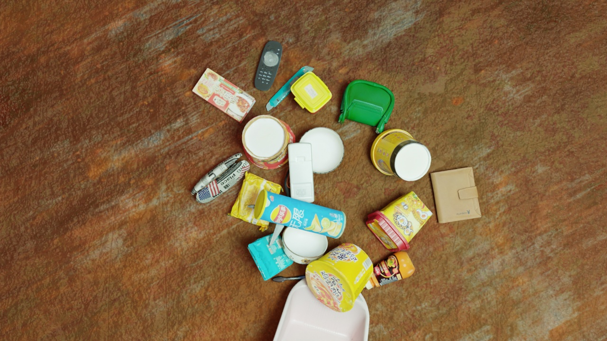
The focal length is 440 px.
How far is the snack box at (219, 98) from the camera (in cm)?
114.2
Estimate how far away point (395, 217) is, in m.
1.009
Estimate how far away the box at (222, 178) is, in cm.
110.8
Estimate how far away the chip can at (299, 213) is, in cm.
102.6
